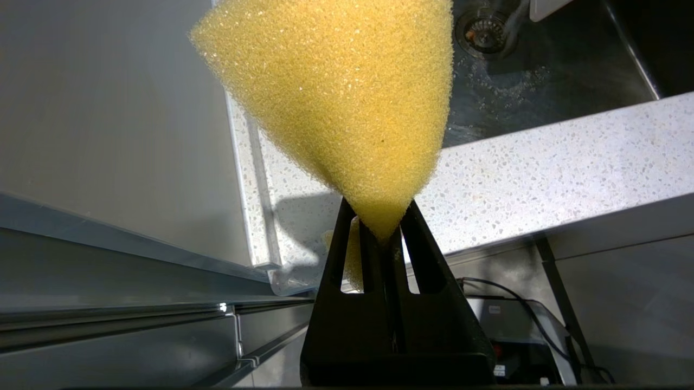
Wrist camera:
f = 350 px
depth of point (574, 213)
No need to be exact. Don't use digits.
Three hundred six millimetres

Can you tell how far point (516, 199) is from the camera? No need to be exact. Don't use digits.
Three hundred ten millimetres

Answer this for the image: point (673, 142) closer to the camera than point (159, 316)? True or false?
False

Does the camera see point (150, 329) at a greater distance than point (558, 200)? True or false?
False

How far away does point (607, 119) sit from the point where this was shot? No need to be exact. Don't use digits.
Three hundred forty-six millimetres

Any idea how far point (516, 199) is from point (159, 316)? No need to be exact. Don't use digits.
Two hundred eighty-eight millimetres

